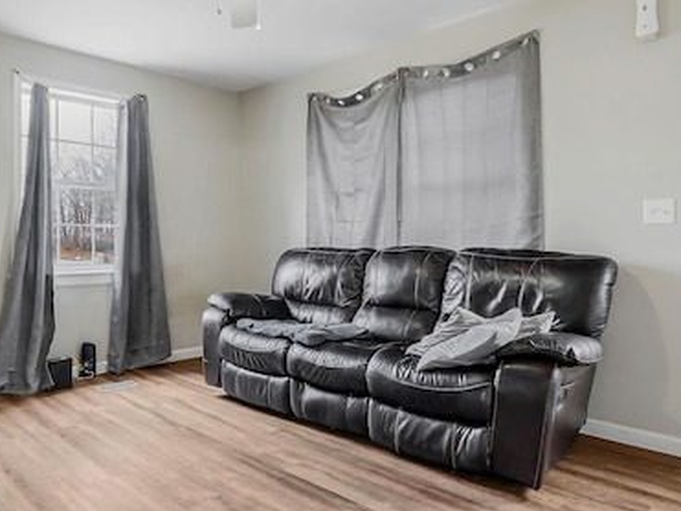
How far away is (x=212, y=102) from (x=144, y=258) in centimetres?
164

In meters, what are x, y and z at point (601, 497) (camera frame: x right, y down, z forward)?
(1.04, 0.97, 2.50)

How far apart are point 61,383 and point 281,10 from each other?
294 centimetres

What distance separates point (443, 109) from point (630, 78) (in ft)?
3.55

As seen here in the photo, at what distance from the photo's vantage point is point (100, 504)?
2.18 metres

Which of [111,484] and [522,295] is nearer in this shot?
[111,484]

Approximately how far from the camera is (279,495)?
2.35m

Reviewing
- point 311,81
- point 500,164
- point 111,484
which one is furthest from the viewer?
point 311,81

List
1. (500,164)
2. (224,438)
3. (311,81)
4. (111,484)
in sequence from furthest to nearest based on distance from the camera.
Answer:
(311,81)
(500,164)
(224,438)
(111,484)

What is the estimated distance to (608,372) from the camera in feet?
10.7

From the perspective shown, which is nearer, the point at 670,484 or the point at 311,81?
the point at 670,484

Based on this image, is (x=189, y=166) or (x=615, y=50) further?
(x=189, y=166)

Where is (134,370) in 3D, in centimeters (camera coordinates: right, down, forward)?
(-166, 92, 448)

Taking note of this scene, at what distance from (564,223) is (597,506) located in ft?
5.13

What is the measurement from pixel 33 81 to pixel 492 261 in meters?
3.36

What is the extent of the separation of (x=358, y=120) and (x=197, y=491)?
2926 mm

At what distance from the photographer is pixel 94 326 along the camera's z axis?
14.2 ft

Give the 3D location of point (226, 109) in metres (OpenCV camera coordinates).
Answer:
(-1.09, -1.38, 5.32)

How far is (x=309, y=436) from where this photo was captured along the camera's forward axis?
10.1ft

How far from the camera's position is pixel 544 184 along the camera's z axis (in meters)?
3.49

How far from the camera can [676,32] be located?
3069 mm

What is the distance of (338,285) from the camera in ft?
12.9

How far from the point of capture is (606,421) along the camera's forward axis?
3281 mm
